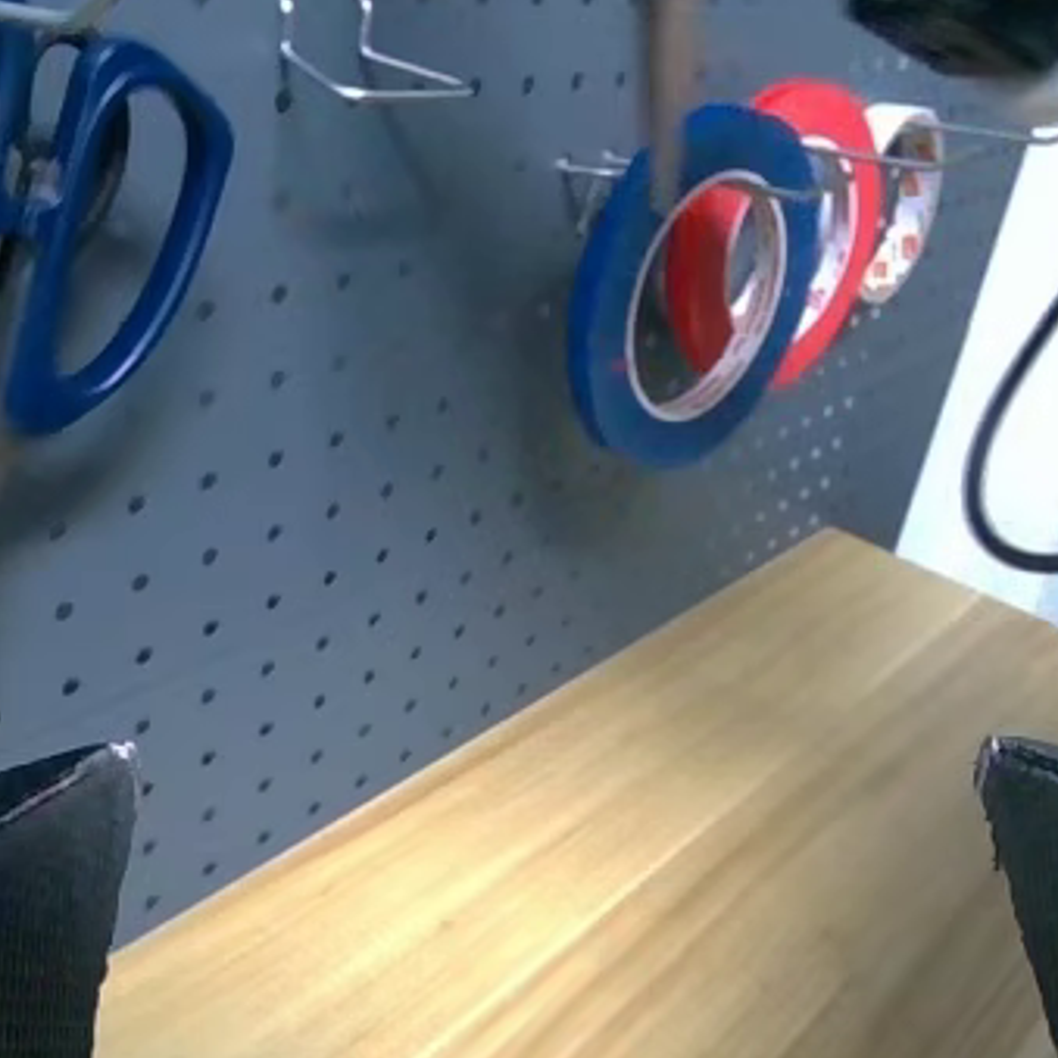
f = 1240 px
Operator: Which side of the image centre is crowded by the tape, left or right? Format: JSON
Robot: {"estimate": "right"}
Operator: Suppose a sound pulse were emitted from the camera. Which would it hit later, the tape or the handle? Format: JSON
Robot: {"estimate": "the tape"}
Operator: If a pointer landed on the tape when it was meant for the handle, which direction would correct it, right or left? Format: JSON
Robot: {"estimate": "left"}
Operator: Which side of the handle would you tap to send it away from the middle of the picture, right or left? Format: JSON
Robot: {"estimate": "right"}
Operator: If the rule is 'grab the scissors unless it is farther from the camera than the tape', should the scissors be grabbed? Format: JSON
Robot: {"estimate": "yes"}
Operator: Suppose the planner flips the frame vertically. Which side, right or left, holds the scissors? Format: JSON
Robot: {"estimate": "left"}
